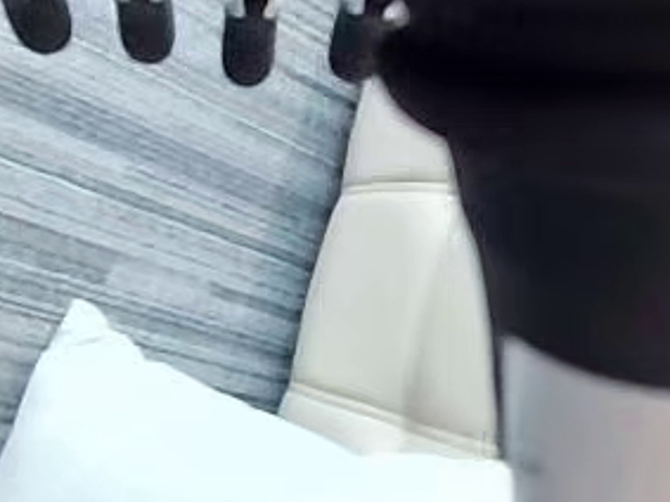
the depth at the surface at (171, 219)?
Answer:
about 63.4 cm
How far into the scene is the surface at (79, 237), counting from the camera?
Answer:
about 58.3 cm
Is the surface at (424, 436) farther from the camera than the surface at (145, 273), or is it the other way around?
Answer:
the surface at (145, 273)
distance camera the surface at (235, 233)
Answer:
about 67.7 cm
Could you estimate how far the surface at (145, 81) is from the camera?
Answer:
about 60.9 cm
At what distance from the camera does the surface at (119, 266) appear?
Answer:
about 60.7 cm
